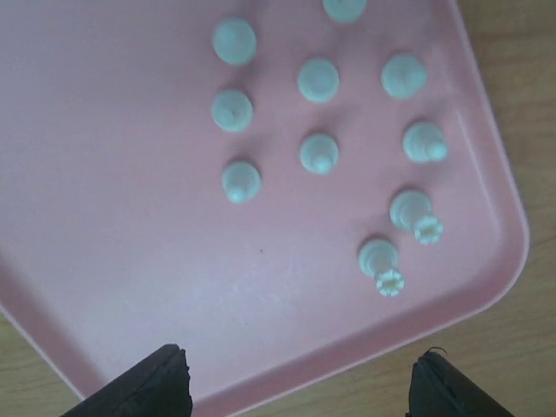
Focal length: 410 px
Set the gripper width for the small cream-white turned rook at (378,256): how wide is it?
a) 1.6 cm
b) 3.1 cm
a
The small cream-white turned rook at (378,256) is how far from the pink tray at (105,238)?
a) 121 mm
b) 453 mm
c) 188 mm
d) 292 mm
a
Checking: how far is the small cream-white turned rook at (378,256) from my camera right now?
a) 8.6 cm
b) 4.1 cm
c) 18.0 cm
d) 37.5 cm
c
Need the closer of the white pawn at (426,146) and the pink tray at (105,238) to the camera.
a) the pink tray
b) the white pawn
b
